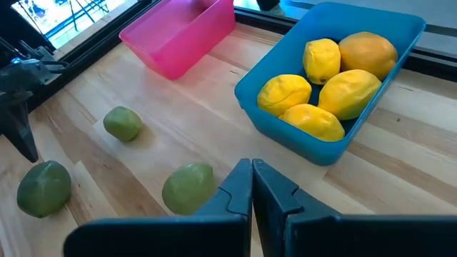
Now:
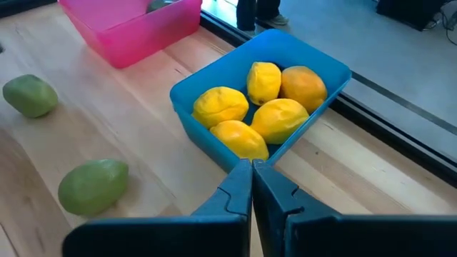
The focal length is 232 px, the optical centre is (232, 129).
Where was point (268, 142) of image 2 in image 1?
[341, 118]
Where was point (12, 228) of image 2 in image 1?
hidden
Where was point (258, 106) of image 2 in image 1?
[320, 85]
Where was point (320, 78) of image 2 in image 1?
[385, 39]
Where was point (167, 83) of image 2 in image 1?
[226, 85]
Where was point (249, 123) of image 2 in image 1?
[316, 104]
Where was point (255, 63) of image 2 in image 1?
[308, 43]
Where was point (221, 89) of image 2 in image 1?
[281, 77]
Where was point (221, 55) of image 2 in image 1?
[269, 45]
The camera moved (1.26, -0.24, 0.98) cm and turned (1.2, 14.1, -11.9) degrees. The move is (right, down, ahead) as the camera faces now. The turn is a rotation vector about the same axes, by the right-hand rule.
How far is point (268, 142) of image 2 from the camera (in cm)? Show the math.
Same point in image 1: (341, 118)
Lens distortion: small
Without the rotation = (341, 118) rotated by (-1.2, -14.1, 11.9) degrees = (277, 139)
Shift in x = 277 - 268 = 9 px, too small to triangulate
Depth ≈ 26.3 cm
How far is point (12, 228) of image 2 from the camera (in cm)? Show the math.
Same point in image 1: hidden, so can't triangulate
Depth ≈ 21.4 cm
